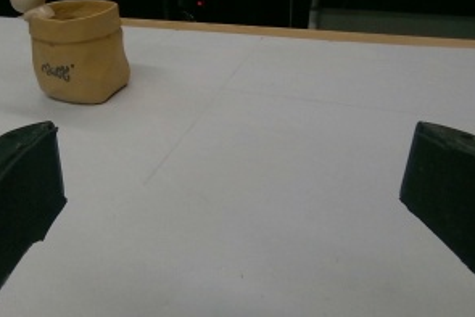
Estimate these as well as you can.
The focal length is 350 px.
Not the length, the width: how wide is the tan sack-shaped pot (cm)? Answer in JSON.
Answer: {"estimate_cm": 7.9}
The tan sack-shaped pot is how far from the camera (cm)? Answer in JSON.
Answer: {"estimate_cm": 28.8}
